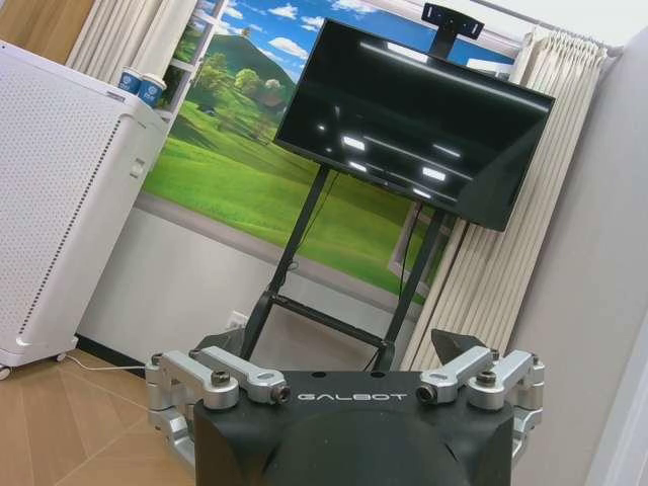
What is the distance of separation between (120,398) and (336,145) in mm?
1284

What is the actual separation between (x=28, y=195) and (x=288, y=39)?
1268 millimetres

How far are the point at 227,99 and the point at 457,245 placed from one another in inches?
48.15

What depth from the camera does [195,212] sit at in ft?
5.921

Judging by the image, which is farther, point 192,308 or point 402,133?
point 192,308

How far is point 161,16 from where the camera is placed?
1735 mm

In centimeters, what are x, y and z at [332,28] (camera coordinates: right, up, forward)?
(5.8, 88.0, 158.8)

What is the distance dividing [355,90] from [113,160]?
3.072 feet

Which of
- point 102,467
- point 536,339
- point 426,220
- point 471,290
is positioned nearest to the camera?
point 102,467

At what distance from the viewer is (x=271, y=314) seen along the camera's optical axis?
1758mm

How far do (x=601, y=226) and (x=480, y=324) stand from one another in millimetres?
554

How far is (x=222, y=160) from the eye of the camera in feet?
5.962

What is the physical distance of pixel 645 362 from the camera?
962mm

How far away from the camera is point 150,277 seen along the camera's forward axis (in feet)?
5.881

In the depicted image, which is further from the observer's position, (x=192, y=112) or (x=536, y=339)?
(x=192, y=112)

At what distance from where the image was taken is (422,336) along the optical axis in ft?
5.236

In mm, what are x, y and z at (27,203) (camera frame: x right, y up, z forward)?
(-984, 148, 1333)

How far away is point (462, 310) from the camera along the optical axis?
1593 millimetres

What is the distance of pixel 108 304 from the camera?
1.792 metres

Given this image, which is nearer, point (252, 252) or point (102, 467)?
point (102, 467)

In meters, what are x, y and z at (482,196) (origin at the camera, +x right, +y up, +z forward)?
(0.624, 0.189, 1.500)

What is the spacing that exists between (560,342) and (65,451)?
1.563 m

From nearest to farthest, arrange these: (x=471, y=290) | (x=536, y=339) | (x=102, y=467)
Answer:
1. (x=102, y=467)
2. (x=536, y=339)
3. (x=471, y=290)
